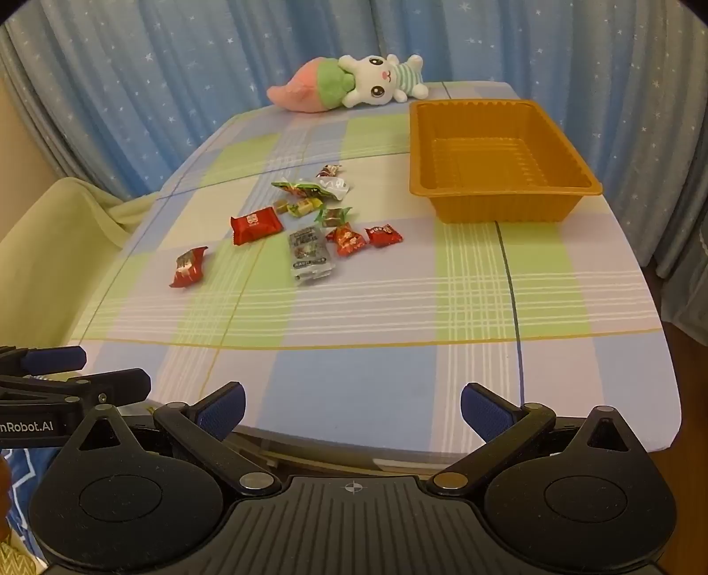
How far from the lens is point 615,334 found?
0.24 m

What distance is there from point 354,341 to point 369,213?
18.4 centimetres

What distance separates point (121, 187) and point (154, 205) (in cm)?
87.9

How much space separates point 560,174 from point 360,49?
651mm

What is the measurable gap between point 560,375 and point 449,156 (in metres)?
0.36

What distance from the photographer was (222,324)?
350 millimetres

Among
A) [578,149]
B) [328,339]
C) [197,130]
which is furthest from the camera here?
[197,130]

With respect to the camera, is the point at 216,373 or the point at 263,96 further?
the point at 263,96

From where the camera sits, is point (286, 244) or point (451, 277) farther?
point (286, 244)

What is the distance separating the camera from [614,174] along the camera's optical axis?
878 millimetres

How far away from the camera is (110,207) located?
3.751 feet

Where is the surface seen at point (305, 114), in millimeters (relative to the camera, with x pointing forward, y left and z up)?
(690, 112, 456)

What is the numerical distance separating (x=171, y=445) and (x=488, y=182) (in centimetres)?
44.6

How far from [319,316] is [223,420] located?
22.4 centimetres

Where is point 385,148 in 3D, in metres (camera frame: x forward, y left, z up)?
(0.504, -0.054, 0.259)

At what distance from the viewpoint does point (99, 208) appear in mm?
1073

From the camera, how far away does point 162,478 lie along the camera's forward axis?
0.167 feet

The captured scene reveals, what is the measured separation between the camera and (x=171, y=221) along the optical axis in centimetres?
52.8

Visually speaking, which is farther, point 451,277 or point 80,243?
point 80,243

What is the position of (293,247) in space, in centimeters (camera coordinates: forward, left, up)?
(36.7, 6.7, 6.6)

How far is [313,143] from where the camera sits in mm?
572

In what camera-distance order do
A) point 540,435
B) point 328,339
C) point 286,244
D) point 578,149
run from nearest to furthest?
1. point 540,435
2. point 328,339
3. point 286,244
4. point 578,149

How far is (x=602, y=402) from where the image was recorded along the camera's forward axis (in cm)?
20.8
